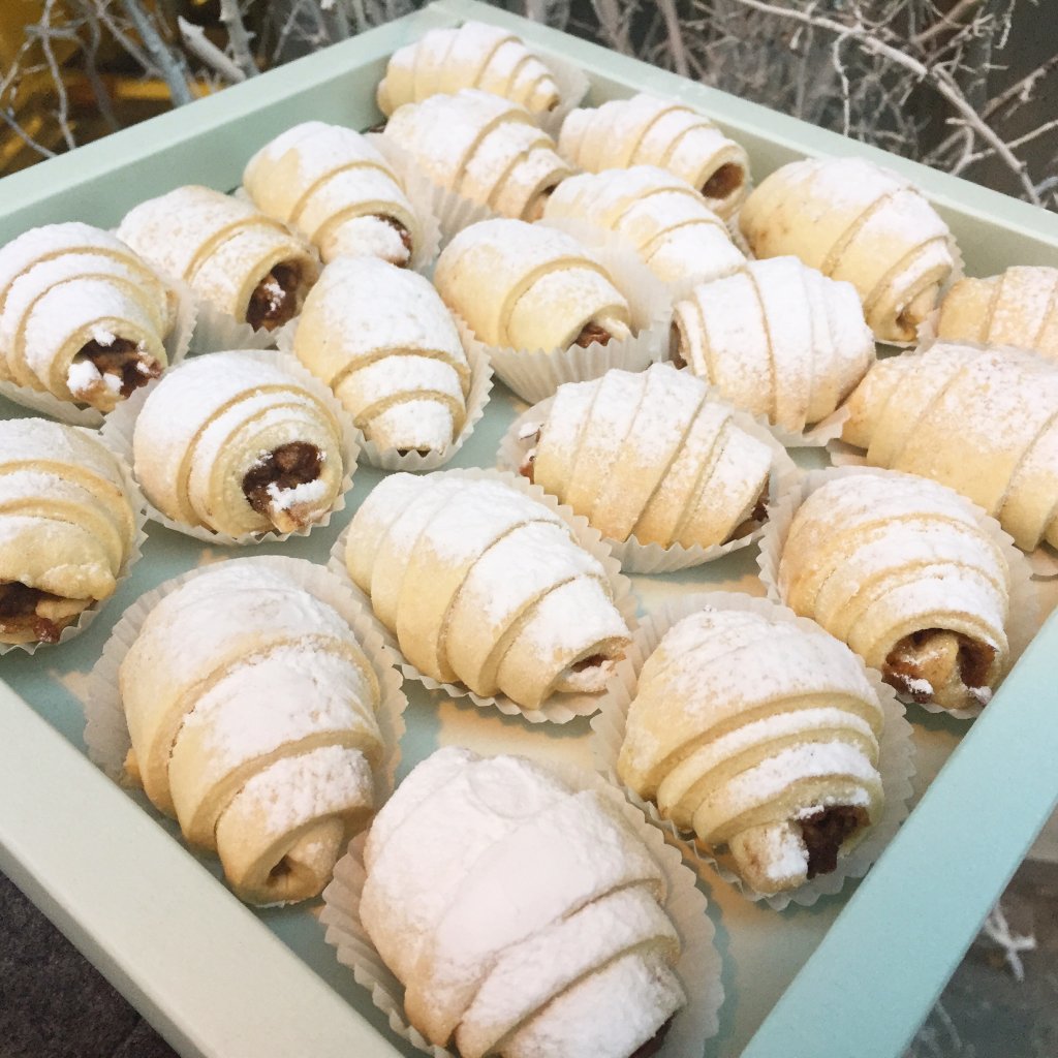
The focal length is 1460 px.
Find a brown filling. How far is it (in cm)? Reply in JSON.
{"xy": [921, 670], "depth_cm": 30.7}
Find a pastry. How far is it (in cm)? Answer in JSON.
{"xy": [255, 727], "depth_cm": 27.4}
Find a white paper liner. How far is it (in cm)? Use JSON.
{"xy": [307, 578], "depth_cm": 32.3}
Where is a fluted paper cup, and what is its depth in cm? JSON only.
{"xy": [687, 842], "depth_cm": 29.3}
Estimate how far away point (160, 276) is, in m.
0.374
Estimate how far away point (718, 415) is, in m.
0.334
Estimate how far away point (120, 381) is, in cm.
35.3
